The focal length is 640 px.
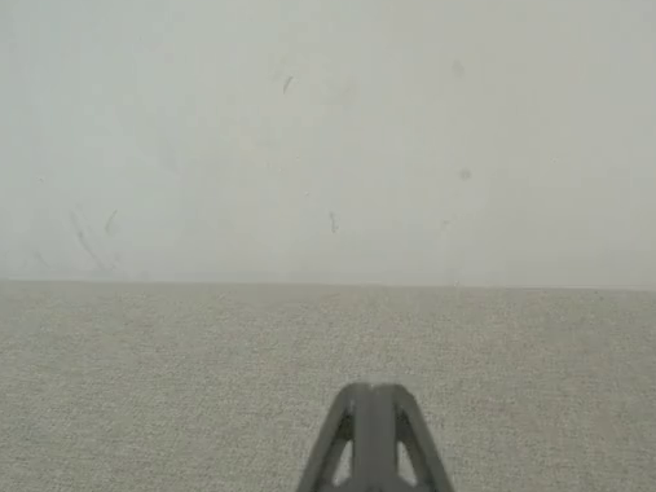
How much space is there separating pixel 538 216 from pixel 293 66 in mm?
258

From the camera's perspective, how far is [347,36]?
1.785 ft

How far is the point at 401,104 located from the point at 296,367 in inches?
11.28

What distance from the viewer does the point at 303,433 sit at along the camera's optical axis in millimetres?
312

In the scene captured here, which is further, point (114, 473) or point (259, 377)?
point (259, 377)

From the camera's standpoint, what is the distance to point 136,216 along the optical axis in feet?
2.189

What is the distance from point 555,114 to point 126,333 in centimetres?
38.5

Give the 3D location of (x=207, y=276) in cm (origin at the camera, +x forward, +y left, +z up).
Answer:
(68.6, 12.7, -3.4)

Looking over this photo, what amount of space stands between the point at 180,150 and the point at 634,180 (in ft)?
1.367

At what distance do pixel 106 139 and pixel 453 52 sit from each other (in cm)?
33.1

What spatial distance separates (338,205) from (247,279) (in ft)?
0.436

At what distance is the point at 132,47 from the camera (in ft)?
1.920

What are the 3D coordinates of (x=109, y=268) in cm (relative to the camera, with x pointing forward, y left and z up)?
(70.5, 23.4, -2.6)

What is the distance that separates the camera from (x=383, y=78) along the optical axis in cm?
55.5

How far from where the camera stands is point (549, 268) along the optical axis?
60.8cm

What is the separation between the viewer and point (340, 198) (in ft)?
2.020

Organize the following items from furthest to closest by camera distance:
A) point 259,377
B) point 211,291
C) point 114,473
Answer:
point 211,291
point 259,377
point 114,473

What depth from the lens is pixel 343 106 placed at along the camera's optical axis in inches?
22.55

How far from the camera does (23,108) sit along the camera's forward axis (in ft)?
2.080

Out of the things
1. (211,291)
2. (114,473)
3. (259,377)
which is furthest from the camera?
(211,291)

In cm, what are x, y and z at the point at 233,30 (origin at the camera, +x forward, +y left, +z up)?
(56.1, 7.8, 17.8)

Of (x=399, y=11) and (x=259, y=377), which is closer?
(x=259, y=377)

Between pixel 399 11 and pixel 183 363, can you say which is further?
pixel 399 11
